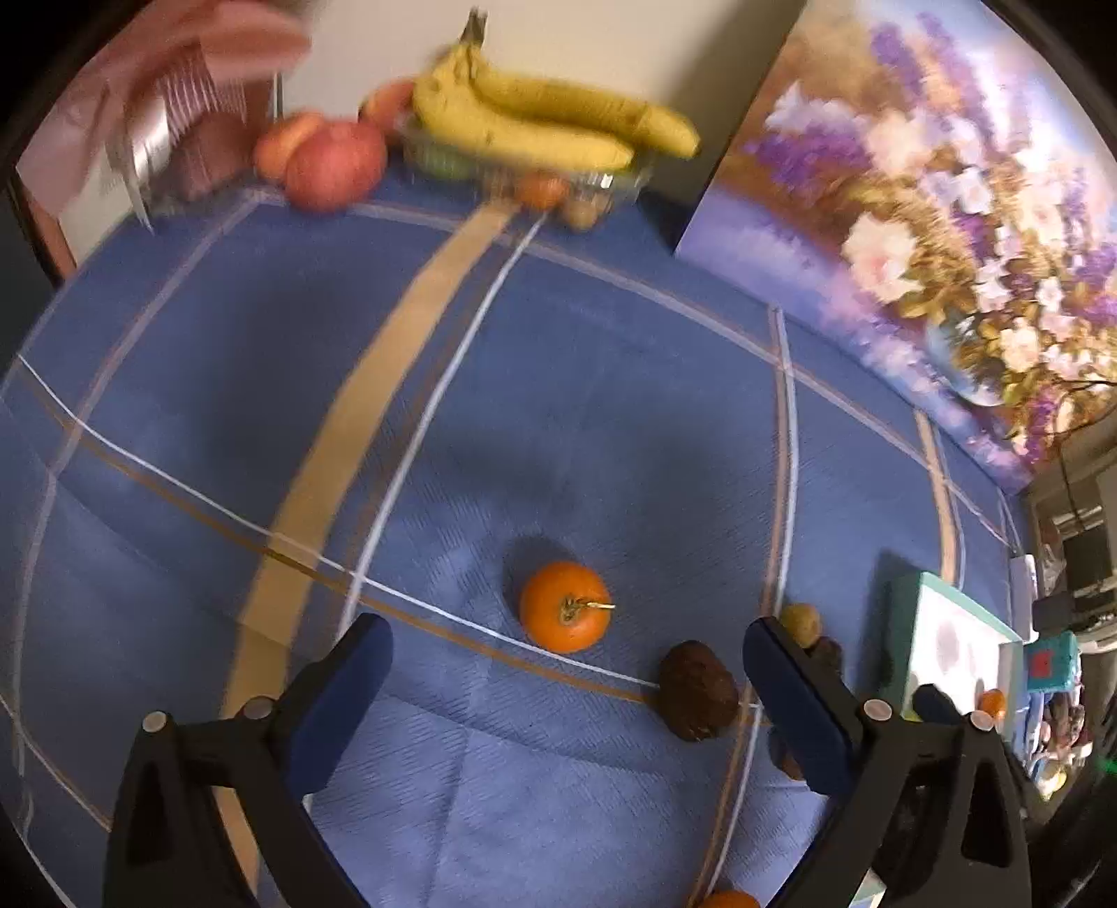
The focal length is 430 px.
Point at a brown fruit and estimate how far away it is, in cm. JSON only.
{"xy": [696, 701], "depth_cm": 15.2}
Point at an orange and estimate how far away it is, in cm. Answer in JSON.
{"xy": [564, 603], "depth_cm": 15.2}
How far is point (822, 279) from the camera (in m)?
0.262
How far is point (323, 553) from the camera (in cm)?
15.6
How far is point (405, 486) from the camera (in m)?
0.175
